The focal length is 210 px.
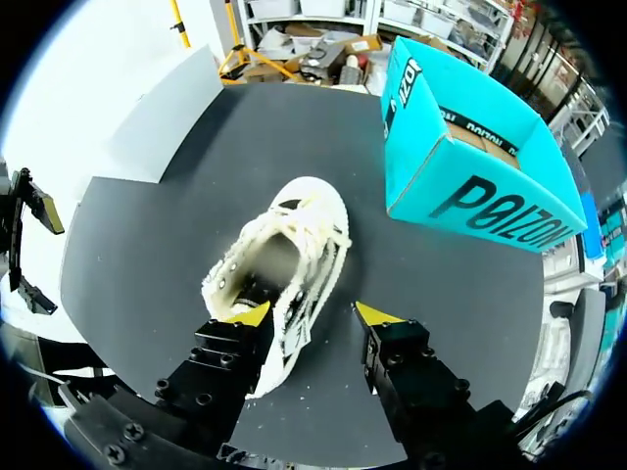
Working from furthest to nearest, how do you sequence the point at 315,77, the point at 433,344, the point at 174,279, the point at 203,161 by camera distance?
the point at 315,77, the point at 203,161, the point at 174,279, the point at 433,344

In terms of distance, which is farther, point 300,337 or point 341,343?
point 341,343

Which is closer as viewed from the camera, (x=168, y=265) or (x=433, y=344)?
(x=433, y=344)

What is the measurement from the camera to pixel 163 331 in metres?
0.212

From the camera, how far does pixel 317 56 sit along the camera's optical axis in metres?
1.143

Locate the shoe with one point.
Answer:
[285,265]

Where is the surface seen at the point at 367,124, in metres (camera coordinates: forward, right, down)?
(0.325, 0.095, -0.191)

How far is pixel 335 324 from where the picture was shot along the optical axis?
0.731 ft

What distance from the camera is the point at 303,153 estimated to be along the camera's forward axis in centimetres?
30.2

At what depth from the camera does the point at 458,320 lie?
0.711 ft

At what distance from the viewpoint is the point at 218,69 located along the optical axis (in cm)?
138.2

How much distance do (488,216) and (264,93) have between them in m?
0.464

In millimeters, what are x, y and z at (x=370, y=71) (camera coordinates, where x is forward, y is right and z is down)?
(1250, 451, -1288)

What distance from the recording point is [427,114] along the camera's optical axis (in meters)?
0.143

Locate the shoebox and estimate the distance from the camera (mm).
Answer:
[470,166], 137 mm

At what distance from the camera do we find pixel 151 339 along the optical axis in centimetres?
20.6

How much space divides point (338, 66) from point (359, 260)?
1.625 metres

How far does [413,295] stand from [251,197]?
253 millimetres

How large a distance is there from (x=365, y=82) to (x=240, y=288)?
1615mm
